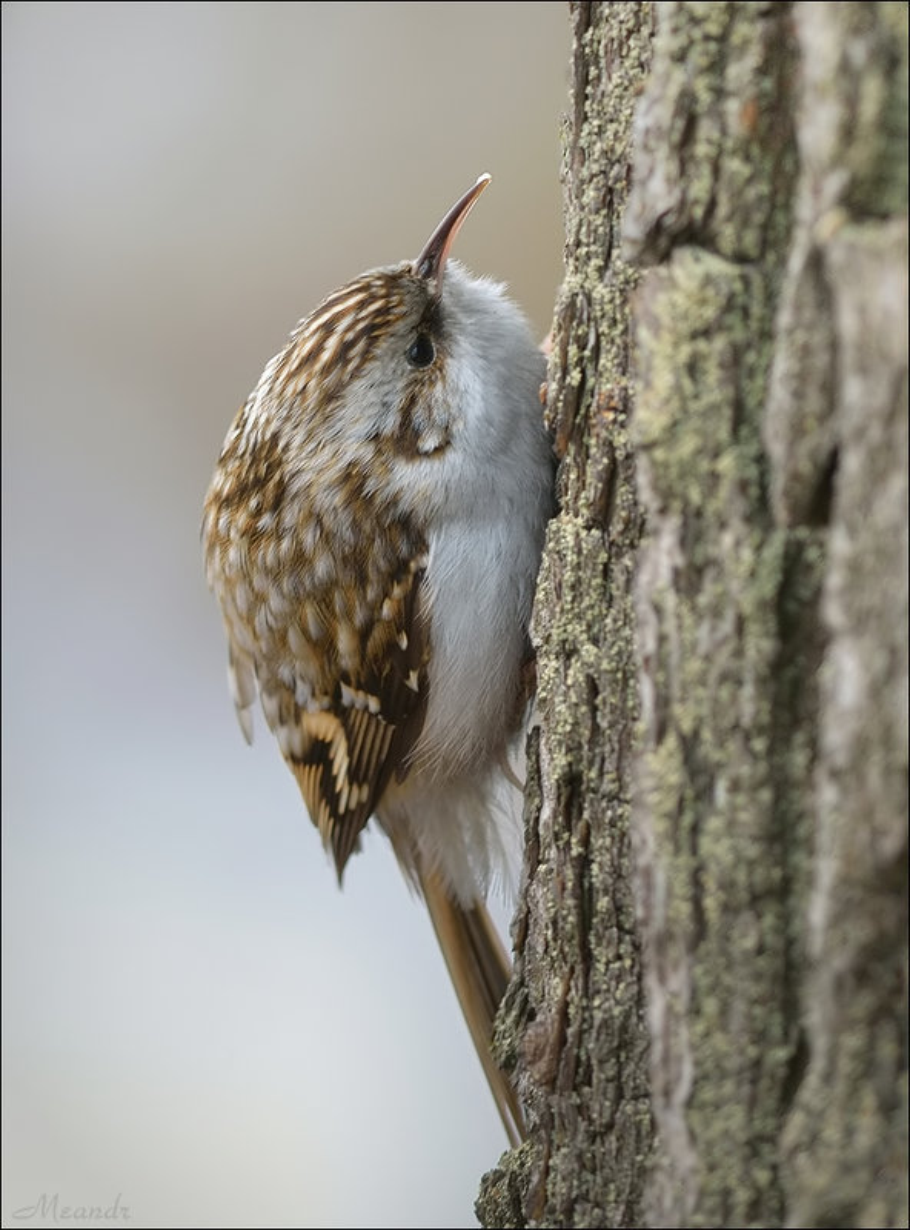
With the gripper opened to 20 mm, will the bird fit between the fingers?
no
